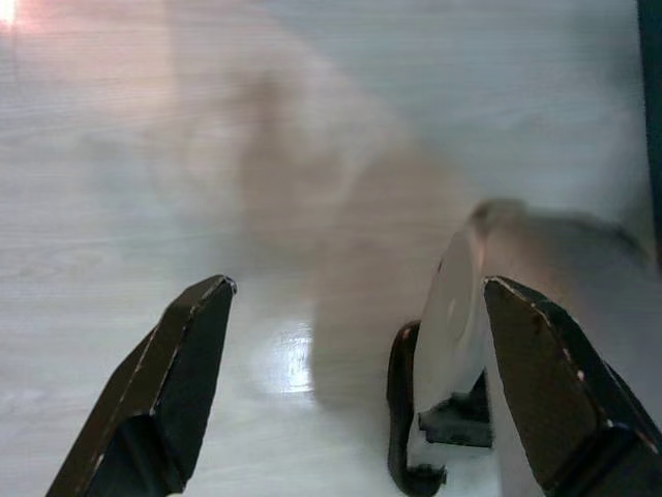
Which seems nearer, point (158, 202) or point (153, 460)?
point (153, 460)

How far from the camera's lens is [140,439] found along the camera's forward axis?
0.068m

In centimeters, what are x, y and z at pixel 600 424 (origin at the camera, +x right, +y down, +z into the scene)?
(4.2, 2.8, 6.6)

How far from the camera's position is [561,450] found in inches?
2.98

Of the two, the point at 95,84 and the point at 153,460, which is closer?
the point at 153,460

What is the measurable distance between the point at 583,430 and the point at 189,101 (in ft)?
1.695

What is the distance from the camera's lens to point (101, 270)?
0.465 meters

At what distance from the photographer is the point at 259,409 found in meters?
0.484

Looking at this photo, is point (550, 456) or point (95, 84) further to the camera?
point (95, 84)

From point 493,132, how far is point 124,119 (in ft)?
1.443

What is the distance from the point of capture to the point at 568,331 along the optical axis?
80 mm

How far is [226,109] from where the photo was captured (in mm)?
497

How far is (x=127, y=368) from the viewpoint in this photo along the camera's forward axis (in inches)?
2.90

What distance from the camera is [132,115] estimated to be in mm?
488

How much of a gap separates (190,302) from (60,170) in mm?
489

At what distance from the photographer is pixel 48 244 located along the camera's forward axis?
464mm

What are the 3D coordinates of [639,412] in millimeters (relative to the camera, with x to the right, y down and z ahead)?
(49, 26, 67)

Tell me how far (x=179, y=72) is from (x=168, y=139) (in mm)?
84

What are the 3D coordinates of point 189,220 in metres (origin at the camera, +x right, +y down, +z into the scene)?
(-0.163, -0.031, 0.474)

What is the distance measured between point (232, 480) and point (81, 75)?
1.639 feet

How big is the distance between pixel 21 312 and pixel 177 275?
0.565 feet
